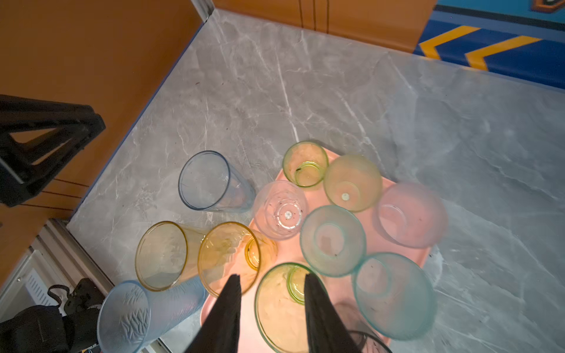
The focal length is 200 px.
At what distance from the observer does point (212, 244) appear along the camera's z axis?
0.256 meters

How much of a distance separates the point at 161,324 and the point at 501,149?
0.580 meters

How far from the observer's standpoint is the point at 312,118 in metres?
0.427

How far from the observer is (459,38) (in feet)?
1.223

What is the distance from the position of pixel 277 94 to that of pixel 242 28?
0.245 m

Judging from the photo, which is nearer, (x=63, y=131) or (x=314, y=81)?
(x=63, y=131)

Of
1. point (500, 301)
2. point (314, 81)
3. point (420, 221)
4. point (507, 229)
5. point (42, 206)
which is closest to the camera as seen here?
point (420, 221)

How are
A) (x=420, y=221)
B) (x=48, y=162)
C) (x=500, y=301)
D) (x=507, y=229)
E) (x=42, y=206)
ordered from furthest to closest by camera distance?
(x=42, y=206) → (x=507, y=229) → (x=500, y=301) → (x=420, y=221) → (x=48, y=162)

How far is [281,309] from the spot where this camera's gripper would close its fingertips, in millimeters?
160

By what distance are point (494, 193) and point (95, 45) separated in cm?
83.3

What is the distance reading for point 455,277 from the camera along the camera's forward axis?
298 mm

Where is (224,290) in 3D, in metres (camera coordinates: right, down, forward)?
(-0.022, 0.046, 0.082)

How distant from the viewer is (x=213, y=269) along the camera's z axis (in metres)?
0.251

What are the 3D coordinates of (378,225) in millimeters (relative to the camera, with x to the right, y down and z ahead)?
(132, 63, 254)

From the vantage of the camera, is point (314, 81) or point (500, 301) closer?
point (500, 301)

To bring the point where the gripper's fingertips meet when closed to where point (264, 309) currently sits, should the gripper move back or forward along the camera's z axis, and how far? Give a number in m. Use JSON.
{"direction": "forward", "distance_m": 0.127}

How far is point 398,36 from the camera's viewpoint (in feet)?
1.393

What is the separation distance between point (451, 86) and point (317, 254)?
40.1cm

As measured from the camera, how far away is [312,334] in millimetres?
77

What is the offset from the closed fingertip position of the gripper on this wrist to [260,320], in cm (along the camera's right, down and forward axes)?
(-1.8, 10.1, 12.2)

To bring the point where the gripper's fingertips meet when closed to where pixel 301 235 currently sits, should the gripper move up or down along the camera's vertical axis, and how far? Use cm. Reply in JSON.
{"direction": "down", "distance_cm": 2.5}

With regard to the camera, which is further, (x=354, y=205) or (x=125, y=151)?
(x=125, y=151)

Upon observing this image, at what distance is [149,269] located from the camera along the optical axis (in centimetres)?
27.8

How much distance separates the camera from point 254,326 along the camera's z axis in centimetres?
34.0

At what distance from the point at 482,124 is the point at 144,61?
78.2 cm

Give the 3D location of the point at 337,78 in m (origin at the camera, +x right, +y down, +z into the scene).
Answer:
(0.135, -0.193, 0.440)

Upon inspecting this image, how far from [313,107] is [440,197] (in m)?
0.277
